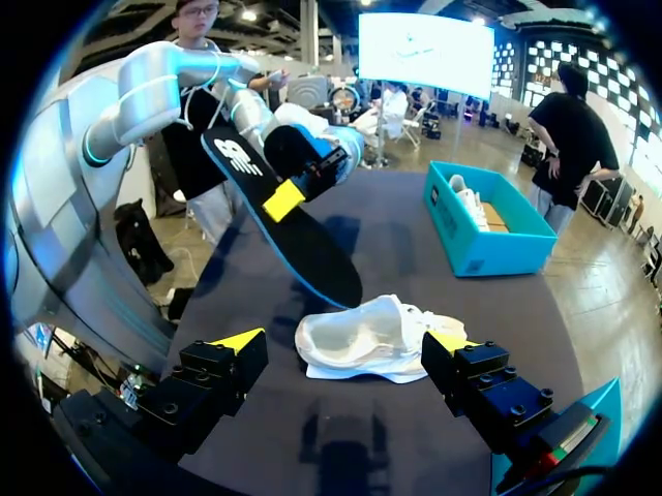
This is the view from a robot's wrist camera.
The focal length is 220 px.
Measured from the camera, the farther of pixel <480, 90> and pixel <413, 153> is pixel <413, 153>.
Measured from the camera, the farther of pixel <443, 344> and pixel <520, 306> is pixel <520, 306>.
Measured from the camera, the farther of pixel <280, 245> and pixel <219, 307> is pixel <219, 307>.
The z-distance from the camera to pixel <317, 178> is 0.253 meters.
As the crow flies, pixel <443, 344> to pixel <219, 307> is 0.472 meters.
